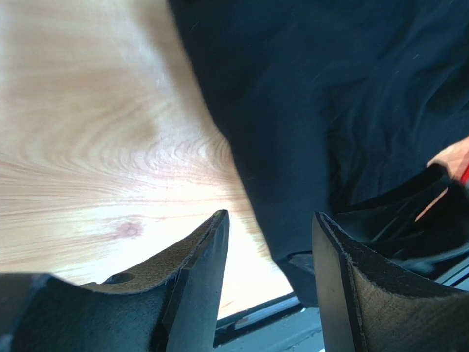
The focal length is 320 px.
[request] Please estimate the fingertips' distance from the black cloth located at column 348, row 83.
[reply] 13.2 cm.
